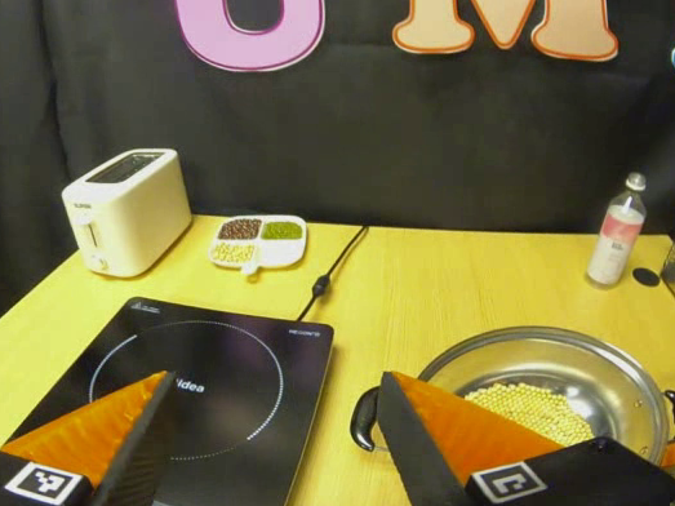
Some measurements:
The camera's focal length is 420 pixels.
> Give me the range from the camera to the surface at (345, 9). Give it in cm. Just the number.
48.7
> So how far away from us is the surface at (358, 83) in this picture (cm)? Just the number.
56.1
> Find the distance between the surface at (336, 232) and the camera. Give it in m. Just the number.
0.709
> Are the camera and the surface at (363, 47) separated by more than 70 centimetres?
no
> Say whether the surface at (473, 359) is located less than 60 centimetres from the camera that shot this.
yes
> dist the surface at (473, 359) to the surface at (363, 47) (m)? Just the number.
0.480
